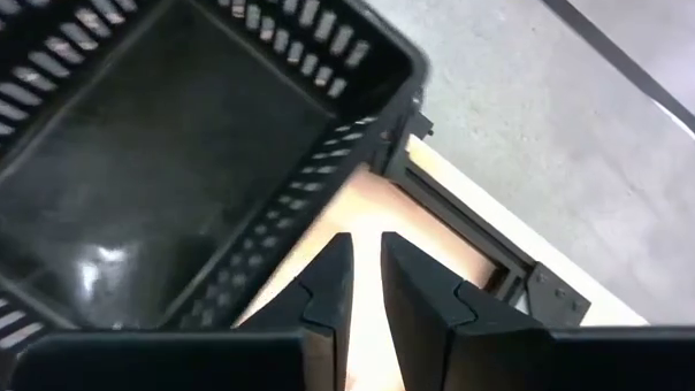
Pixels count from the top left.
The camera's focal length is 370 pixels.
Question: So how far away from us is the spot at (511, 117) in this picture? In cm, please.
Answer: 115.2 centimetres

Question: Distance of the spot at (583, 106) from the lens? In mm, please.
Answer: 1217 millimetres

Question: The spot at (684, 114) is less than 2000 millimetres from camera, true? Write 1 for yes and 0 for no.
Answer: 1

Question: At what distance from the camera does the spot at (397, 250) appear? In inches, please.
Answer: 3.7 inches

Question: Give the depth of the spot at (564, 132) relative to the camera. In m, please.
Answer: 1.194 metres

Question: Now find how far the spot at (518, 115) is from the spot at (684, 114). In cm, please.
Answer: 62.3 centimetres

